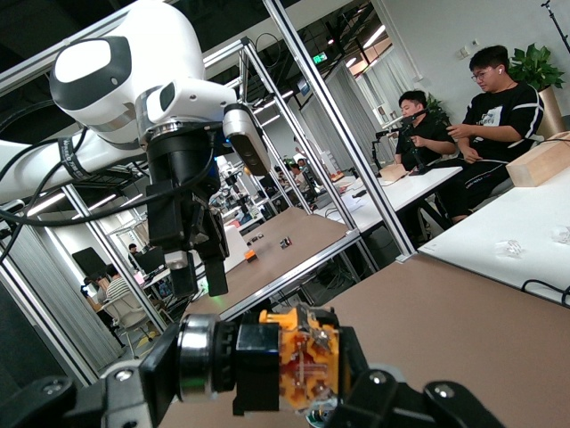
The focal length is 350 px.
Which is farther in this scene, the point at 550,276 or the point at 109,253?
the point at 109,253

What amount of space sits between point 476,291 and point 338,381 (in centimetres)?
87.4

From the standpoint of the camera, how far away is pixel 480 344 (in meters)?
0.70

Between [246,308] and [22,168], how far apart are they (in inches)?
60.89

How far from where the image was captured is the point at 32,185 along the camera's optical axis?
44.4 cm

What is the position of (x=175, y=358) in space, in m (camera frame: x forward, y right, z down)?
(0.138, -0.045, 0.057)

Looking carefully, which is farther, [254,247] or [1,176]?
[254,247]

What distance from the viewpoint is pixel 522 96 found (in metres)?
2.32

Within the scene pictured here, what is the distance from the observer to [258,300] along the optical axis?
188.0 centimetres

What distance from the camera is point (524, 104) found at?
2.29m

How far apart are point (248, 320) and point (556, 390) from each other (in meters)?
0.63

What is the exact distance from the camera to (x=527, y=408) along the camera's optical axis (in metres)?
0.54

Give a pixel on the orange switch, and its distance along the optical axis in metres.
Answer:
(301, 362), 0.135 metres

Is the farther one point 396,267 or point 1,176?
point 396,267

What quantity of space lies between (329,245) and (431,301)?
40.79 inches

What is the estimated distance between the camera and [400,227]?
124.6cm

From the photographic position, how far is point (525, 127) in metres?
2.25

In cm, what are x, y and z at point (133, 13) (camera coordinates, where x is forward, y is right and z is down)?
(37.0, -16.7, -21.8)
